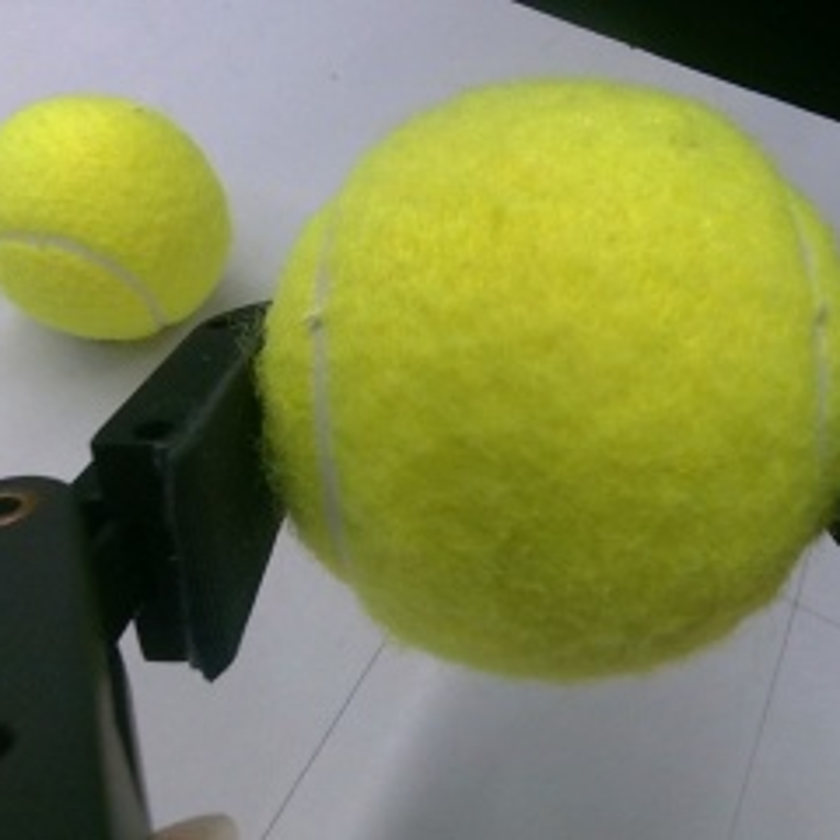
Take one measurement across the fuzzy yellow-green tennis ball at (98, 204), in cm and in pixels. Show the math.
Real size ~ 6.2 cm
Endpoints: (98, 99), (98, 337)
Size in pixels = 337 - 99 = 238 px
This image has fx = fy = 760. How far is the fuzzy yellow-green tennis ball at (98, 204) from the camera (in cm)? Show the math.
Depth = focal length * real size / size in pixels = 760 * 6.2 / 238 = 19.8 cm
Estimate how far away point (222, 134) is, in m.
0.298
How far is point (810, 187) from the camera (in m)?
0.326
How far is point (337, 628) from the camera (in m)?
0.190
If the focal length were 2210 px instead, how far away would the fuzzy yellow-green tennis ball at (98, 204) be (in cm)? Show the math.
Depth = focal length * real size / size in pixels = 2210 * 6.2 / 238 = 57.6 cm
